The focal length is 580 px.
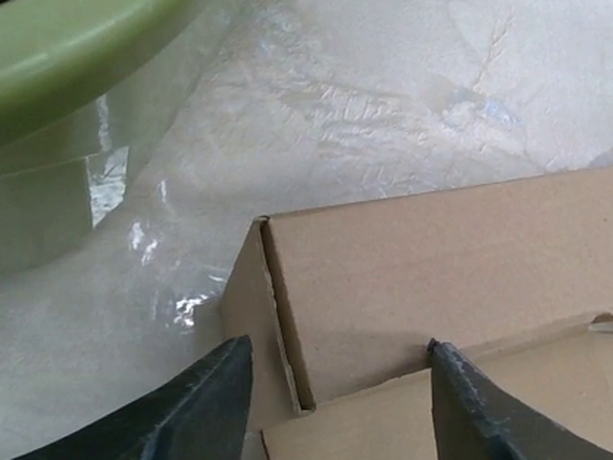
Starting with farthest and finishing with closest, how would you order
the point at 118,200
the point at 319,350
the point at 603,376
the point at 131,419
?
the point at 603,376 > the point at 118,200 > the point at 319,350 > the point at 131,419

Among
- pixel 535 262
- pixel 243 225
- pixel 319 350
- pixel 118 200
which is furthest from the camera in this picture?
pixel 243 225

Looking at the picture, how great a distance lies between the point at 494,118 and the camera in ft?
0.948

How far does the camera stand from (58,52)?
0.215 ft

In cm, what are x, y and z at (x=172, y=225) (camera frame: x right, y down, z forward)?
(-5.2, -0.1, 23.2)

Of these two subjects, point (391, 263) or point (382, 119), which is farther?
point (382, 119)

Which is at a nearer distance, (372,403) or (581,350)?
(372,403)

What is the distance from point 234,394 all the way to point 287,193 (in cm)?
13.3

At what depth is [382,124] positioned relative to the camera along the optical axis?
0.883 feet

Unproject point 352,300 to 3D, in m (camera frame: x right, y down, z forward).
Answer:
(0.011, 0.018, 0.142)

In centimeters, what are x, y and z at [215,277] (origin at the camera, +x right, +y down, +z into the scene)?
(-3.5, 1.9, 23.1)

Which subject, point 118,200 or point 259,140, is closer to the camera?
point 118,200

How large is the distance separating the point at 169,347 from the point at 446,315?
0.380 feet

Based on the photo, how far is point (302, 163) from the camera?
253 millimetres

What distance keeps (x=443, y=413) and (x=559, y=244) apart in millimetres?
76

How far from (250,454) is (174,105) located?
14.0 cm

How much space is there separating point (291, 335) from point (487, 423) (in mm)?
61

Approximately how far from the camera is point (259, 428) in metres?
0.184

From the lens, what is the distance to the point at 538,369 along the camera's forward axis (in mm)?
258

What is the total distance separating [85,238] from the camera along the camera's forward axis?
0.222 metres

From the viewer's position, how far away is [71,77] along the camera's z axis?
0.068m

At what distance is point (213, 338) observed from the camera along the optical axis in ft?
0.737

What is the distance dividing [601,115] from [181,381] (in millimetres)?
291
